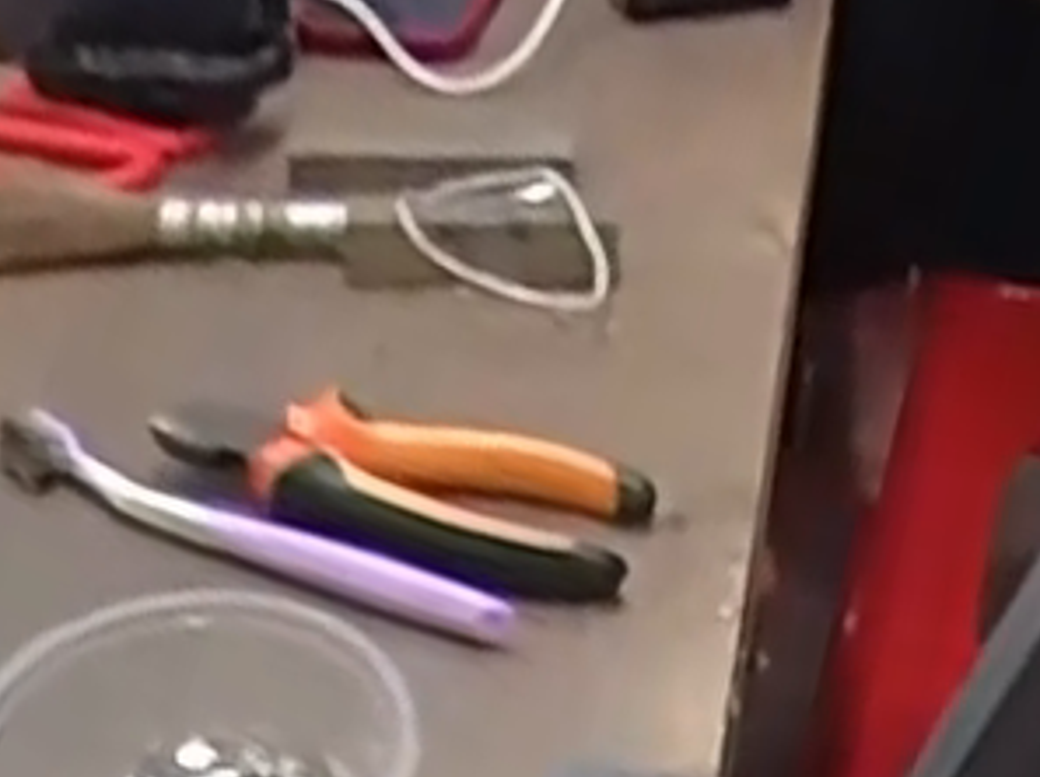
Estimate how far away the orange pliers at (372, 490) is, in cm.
61.2
